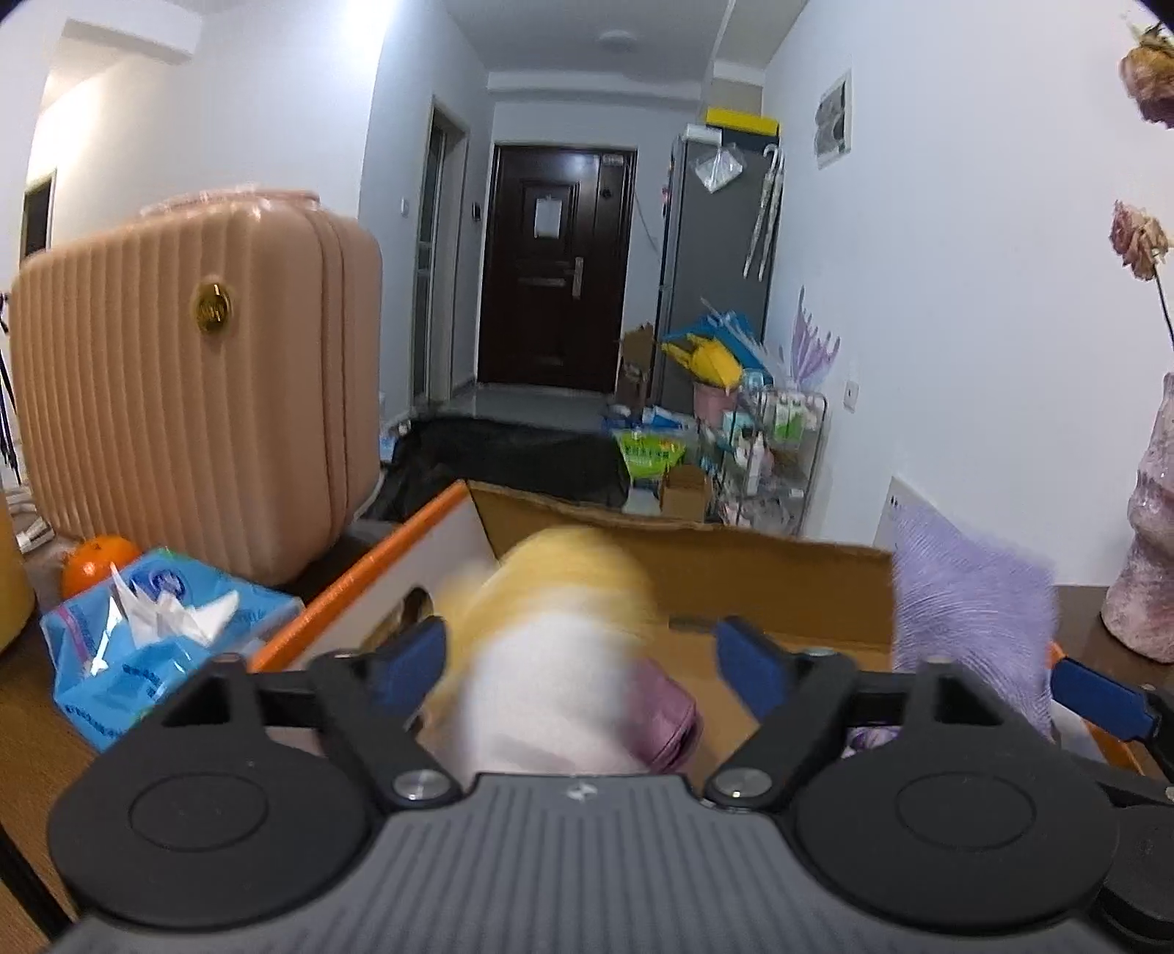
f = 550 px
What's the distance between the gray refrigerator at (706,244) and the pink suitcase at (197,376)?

269.0 cm

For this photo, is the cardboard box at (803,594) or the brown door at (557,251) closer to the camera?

The cardboard box

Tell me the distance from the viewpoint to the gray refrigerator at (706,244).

251.7 cm

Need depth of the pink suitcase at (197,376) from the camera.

23.7 cm

